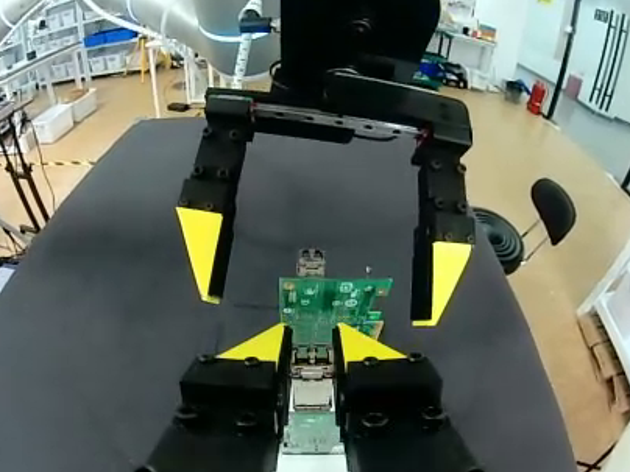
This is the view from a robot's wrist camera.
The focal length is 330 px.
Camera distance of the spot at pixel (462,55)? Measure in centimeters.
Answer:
347cm
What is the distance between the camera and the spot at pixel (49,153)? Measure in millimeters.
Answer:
2040mm
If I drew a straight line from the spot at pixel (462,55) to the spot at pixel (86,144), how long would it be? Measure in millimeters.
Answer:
4318mm
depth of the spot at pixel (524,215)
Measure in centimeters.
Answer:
170cm
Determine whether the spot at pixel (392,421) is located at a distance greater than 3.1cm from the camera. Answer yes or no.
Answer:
Yes
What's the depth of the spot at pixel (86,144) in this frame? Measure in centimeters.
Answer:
214cm
